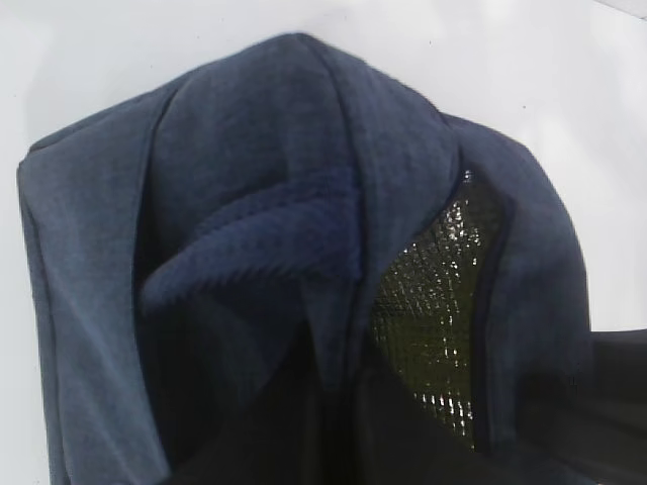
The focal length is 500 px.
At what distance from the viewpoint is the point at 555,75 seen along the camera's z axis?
0.428 meters

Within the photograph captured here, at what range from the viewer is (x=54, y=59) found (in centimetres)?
27.3

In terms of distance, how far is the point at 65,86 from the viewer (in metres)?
0.274

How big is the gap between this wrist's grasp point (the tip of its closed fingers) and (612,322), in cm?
39.9

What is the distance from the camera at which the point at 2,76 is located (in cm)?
26.4

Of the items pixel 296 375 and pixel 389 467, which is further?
pixel 296 375

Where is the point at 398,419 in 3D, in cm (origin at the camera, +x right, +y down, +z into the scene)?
(1.2, 3.0, 7.7)

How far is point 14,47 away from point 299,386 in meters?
0.270

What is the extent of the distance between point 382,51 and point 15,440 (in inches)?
12.80

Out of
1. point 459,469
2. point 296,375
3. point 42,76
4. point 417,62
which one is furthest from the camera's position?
point 417,62

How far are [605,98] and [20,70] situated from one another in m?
0.454

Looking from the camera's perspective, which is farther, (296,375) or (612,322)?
(612,322)

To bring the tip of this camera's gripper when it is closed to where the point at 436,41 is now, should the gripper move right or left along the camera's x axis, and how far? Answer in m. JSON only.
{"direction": "right", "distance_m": 0.083}

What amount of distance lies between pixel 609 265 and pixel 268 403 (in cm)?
43.8

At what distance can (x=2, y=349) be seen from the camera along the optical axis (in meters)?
0.257

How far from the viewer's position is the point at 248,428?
7.4cm

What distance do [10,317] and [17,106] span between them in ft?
0.363

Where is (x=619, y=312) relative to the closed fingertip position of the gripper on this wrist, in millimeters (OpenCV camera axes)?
(254, 43, 315)

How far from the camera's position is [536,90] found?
0.417 m

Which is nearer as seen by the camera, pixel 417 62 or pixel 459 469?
pixel 459 469

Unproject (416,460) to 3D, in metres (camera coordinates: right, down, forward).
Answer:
(0.012, 0.031, 0.066)

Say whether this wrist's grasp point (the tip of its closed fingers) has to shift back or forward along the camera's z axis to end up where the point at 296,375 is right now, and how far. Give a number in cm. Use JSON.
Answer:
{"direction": "back", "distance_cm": 3.0}

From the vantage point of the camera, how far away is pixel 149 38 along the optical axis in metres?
0.294

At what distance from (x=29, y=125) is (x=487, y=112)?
314 millimetres

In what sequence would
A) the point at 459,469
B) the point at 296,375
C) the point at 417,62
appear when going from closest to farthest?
the point at 459,469 < the point at 296,375 < the point at 417,62

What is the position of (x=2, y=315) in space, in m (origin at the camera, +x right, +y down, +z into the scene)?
(-0.165, 0.046, 0.258)

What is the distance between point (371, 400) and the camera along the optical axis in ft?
0.271
